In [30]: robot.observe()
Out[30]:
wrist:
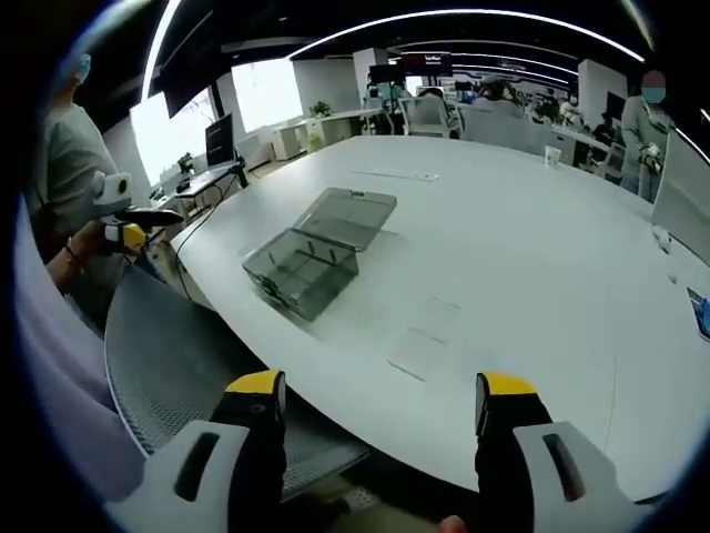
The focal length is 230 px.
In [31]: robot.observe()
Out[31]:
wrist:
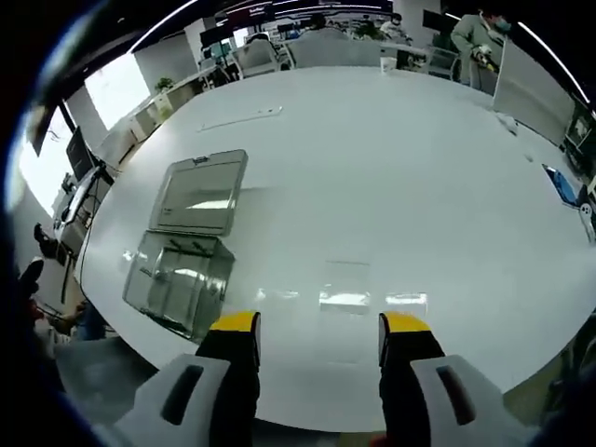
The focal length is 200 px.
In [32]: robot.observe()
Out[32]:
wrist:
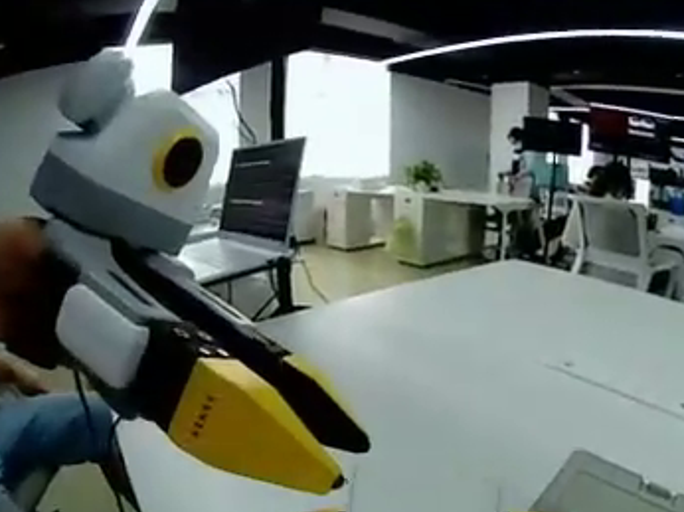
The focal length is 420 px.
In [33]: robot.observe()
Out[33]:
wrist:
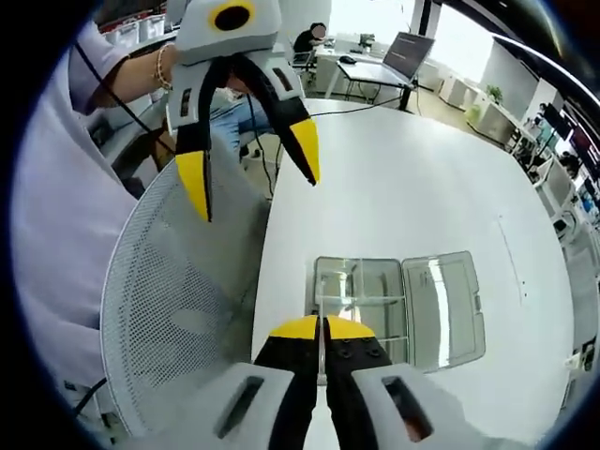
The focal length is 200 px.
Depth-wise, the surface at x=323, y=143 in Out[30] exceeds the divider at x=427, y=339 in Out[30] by 3.500 meters.
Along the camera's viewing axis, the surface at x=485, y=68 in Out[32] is 5.775 meters out.
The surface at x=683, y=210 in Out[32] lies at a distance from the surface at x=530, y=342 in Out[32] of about 5.912 meters.
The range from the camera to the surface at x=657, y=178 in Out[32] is 4.767 meters.
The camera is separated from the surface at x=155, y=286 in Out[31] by 0.220 meters.
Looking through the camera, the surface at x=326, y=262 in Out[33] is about 0.251 meters away.
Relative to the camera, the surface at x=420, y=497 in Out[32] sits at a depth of 0.332 meters.
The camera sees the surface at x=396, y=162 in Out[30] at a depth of 0.762 meters.
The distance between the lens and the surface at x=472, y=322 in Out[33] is 0.183 meters.
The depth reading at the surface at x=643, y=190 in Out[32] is 2.404 meters.
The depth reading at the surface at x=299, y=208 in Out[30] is 0.583 meters.
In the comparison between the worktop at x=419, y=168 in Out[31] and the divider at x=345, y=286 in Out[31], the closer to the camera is the divider.
